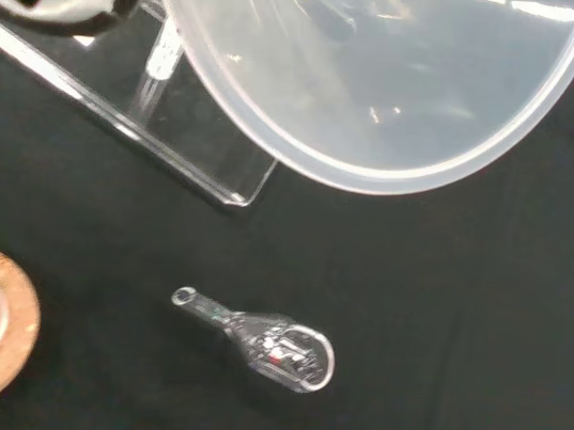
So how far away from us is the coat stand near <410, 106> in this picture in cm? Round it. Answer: I can't find the coat stand in this picture.
is there a scoop here
True or false? Answer: True
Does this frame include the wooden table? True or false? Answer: False
Estimate the real-world distance between the surface at <179, 303> and the surface at <468, 286>. Report lengths in cm. Round it. Answer: 22 cm
